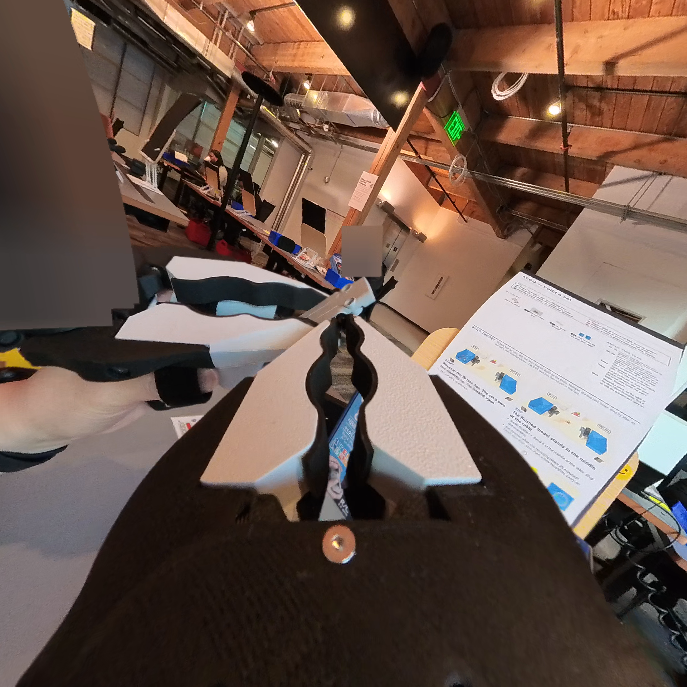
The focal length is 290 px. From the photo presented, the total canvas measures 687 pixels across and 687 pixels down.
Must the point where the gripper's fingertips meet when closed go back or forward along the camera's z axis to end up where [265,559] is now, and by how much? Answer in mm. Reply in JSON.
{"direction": "back", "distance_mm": 105}

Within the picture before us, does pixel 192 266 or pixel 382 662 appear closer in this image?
pixel 382 662

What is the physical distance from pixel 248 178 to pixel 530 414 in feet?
11.983

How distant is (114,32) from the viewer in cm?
487.2

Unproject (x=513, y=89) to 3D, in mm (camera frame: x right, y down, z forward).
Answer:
(1610, -2393, 2721)

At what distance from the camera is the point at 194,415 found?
50.6cm

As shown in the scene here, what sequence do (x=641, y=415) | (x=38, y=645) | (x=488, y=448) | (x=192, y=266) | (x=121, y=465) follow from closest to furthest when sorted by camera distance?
(x=488, y=448)
(x=192, y=266)
(x=38, y=645)
(x=121, y=465)
(x=641, y=415)

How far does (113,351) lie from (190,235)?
15.949 ft

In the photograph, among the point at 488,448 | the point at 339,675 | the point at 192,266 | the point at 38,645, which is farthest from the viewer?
the point at 38,645

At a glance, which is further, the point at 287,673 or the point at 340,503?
the point at 340,503

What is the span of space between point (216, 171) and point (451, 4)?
3.179 m

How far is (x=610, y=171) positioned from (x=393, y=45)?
10.127ft

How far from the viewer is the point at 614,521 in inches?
49.29

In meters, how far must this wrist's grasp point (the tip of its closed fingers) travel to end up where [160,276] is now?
0.106

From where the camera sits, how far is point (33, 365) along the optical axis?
0.399ft

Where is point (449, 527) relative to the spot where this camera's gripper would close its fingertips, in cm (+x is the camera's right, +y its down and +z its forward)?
(2.1, 4.7, -10.1)

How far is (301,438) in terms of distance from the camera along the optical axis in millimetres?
74

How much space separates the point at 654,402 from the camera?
408 millimetres

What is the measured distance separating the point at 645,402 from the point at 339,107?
5340 millimetres

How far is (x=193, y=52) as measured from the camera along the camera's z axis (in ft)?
16.313

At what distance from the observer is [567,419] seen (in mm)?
432

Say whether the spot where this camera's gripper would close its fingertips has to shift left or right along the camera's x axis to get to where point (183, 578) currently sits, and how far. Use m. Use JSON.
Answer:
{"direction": "left", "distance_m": 0.024}

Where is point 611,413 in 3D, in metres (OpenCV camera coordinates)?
(0.387, 0.101, 0.415)

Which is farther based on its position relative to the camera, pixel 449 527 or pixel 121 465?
pixel 121 465

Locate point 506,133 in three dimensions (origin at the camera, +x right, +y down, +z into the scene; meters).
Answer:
(2.146, -2.757, 3.786)

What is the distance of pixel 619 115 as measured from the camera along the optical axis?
2.924 meters

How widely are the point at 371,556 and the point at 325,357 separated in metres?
0.065
